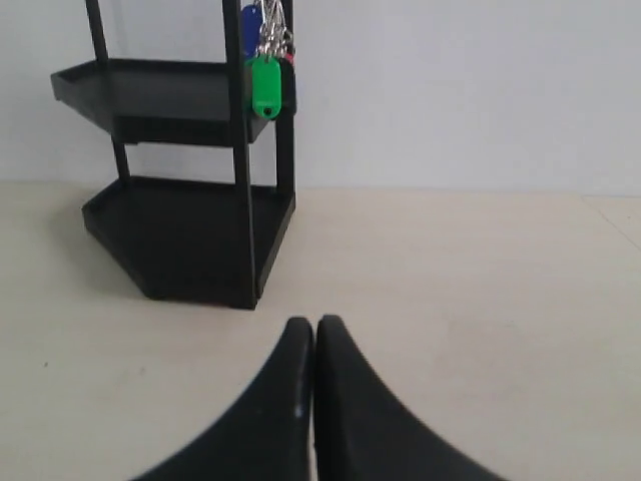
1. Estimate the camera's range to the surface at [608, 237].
59.1 centimeters.
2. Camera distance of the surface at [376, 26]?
60.1 centimeters.
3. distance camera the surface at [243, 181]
40.1 centimeters.
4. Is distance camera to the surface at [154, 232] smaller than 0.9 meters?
Yes.
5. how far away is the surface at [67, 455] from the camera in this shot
32.3 centimeters.
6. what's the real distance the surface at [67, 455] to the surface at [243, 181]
22.4 centimeters.
